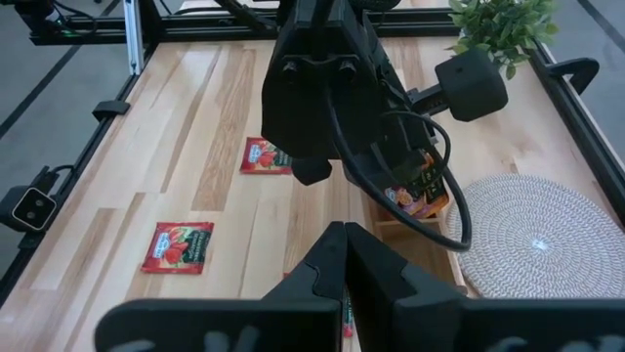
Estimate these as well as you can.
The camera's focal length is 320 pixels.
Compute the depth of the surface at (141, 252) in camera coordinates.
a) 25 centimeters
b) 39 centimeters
b) 39 centimeters
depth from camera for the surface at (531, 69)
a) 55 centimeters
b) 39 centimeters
a) 55 centimeters
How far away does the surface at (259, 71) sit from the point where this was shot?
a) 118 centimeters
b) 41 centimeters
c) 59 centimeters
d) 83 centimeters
c) 59 centimeters
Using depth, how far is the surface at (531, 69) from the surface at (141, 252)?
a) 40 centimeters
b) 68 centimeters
b) 68 centimeters
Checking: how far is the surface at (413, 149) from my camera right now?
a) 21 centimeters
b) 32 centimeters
a) 21 centimeters
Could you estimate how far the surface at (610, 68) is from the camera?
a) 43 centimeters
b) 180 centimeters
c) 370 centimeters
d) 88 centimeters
b) 180 centimeters
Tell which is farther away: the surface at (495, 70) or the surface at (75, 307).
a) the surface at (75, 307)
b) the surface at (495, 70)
a) the surface at (75, 307)
